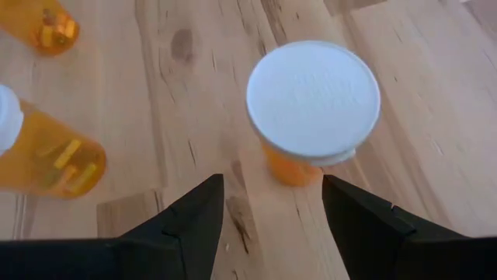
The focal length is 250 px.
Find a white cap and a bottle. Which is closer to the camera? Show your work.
White cap: at (313, 90), depth ~ 8.6 cm
Bottle: at (52, 159), depth ~ 12.3 cm
Comparison: 8.6 < 12.3
Closer to the camera: white cap
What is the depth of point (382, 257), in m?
0.065
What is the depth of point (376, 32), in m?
0.178
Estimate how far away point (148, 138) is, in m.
0.167
